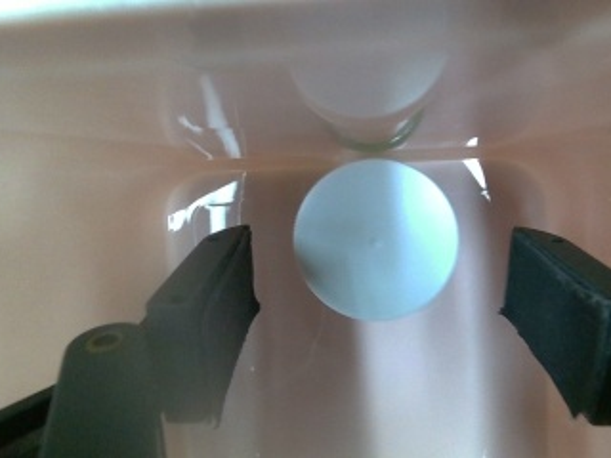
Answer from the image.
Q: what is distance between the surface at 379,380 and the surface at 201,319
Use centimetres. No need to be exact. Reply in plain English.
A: The distance separating the surface at 379,380 and the surface at 201,319 is roughly 11 centimetres.
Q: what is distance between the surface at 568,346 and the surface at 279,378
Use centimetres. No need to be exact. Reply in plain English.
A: The distance separating the surface at 568,346 and the surface at 279,378 is roughly 11 centimetres.
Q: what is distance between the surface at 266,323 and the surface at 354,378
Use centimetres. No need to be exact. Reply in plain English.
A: The distance separating the surface at 266,323 and the surface at 354,378 is roughly 4 centimetres.
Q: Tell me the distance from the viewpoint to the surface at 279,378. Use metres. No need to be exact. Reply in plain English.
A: From the viewpoint of this photo, the surface at 279,378 is 0.16 metres away.
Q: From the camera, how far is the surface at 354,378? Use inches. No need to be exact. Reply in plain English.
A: The surface at 354,378 is at a depth of 6 inches.
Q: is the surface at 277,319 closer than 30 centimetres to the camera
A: yes
